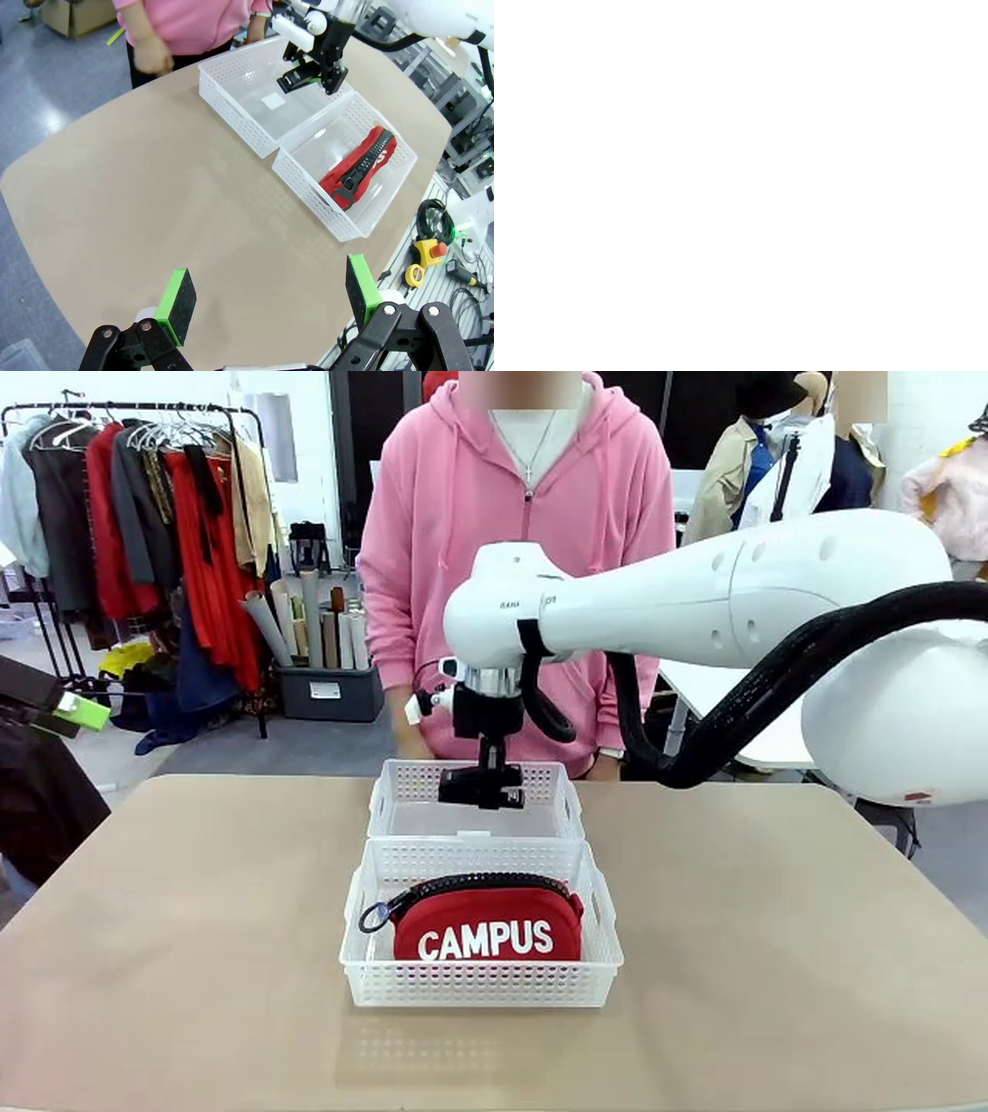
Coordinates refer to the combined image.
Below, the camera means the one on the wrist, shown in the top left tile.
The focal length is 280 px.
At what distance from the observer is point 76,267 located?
0.352 metres

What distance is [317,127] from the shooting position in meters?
0.556

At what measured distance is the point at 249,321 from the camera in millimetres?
394

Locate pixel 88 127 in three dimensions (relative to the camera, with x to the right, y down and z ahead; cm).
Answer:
(-29.3, -11.6, 44.9)

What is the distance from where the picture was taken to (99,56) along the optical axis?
1.653m

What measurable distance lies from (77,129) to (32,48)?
2083 millimetres

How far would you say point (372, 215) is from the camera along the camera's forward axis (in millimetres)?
483

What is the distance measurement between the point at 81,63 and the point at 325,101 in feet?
5.878

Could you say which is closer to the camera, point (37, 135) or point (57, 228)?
point (57, 228)

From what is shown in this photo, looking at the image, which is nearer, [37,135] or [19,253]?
[19,253]

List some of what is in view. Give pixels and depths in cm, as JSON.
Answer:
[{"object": "whole table", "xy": [155, 201], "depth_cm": 43.2}, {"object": "red pouch", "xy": [359, 162], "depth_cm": 46.3}]

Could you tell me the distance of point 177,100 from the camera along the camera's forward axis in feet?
1.733

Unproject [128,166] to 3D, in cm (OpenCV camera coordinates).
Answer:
(-20.1, -4.0, 44.3)

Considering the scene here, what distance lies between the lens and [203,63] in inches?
19.10

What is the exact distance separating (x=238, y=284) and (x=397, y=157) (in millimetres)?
466

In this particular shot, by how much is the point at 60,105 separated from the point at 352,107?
1.679 metres

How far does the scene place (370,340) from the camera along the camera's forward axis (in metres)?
0.073

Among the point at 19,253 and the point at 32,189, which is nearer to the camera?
the point at 32,189
